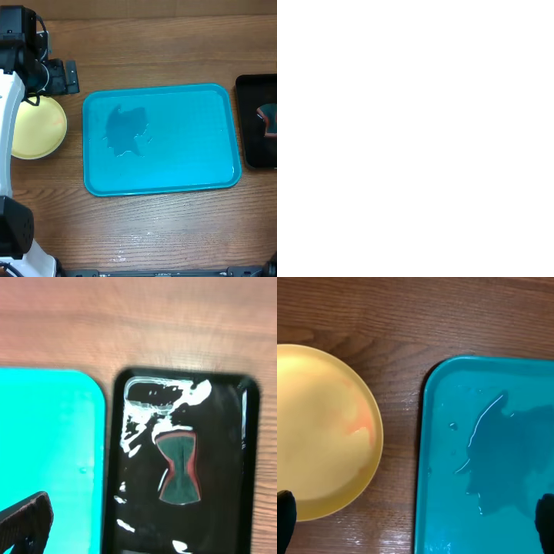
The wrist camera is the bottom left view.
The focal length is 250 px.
What's the distance from the claw tips to the turquoise tray at (3, 446), in centimeters? Roughly is fine.
Approximately 35 cm.

Left of the end effector or right of it, where's the black tray at (225, 469)?
Right.

Along the line the hand is pointing, how far ahead of the fingertips does the black tray at (225, 469) lie, in centimeters? Roughly is fine.
Approximately 20 cm.

